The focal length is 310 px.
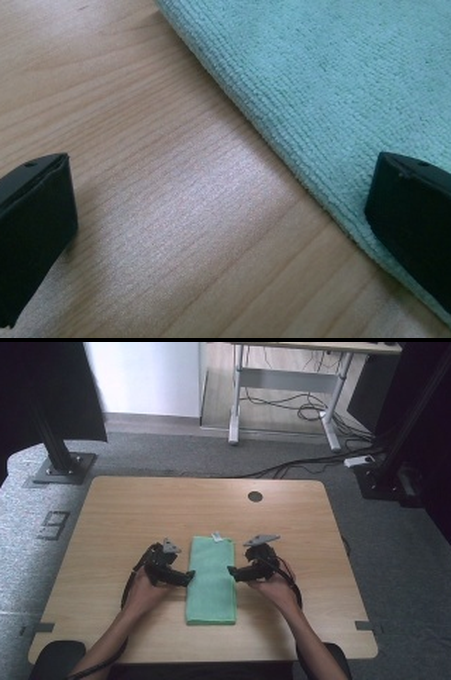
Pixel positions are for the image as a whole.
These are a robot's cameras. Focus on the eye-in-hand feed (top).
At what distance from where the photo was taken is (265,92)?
10.0cm

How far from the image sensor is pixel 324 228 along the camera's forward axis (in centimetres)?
9.9

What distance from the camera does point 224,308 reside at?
0.286 feet

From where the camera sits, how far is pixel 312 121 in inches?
3.95

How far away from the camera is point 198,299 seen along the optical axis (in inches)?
3.44

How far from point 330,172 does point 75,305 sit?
0.084m

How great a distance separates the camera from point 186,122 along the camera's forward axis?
11.1cm

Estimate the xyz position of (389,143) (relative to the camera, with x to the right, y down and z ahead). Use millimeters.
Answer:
(52, -8, 102)

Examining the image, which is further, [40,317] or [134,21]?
[134,21]

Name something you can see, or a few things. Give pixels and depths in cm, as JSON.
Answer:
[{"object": "cloth", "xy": [359, 85], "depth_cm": 11.0}]

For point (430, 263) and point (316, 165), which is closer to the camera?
point (430, 263)

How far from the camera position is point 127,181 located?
10.0 centimetres

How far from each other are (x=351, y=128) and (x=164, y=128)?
6.3cm

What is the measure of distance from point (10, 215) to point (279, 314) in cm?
7.3

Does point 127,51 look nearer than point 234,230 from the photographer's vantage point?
No

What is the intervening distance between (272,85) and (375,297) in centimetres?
7.2

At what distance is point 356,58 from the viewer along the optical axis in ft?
0.382

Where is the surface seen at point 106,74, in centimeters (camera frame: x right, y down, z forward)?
(-4.7, -3.8, 11.7)
